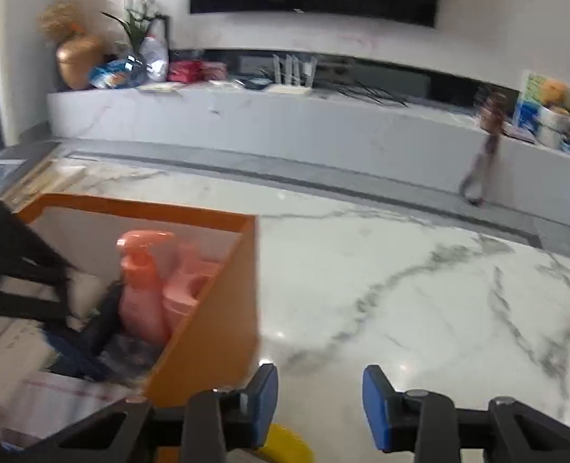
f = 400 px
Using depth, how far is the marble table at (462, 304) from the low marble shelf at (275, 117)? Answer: 150.1 cm
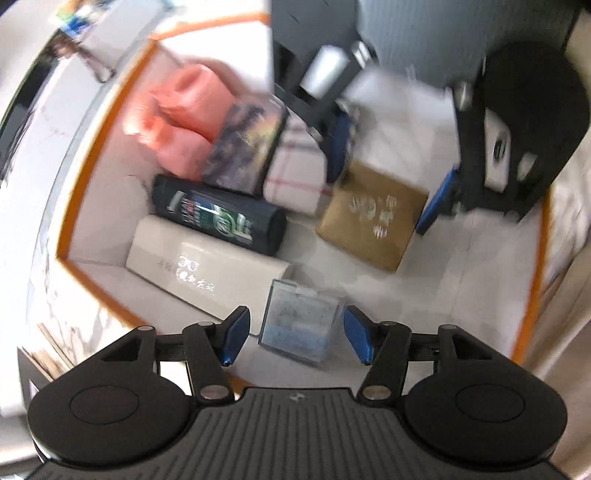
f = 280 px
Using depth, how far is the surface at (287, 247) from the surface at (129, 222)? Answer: 15.5 cm
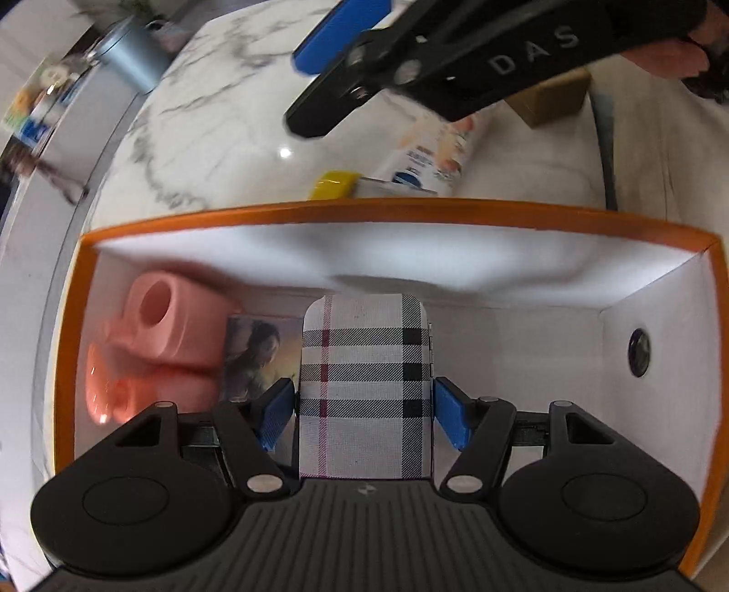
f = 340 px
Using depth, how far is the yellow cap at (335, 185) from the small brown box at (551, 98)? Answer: 16.7 cm
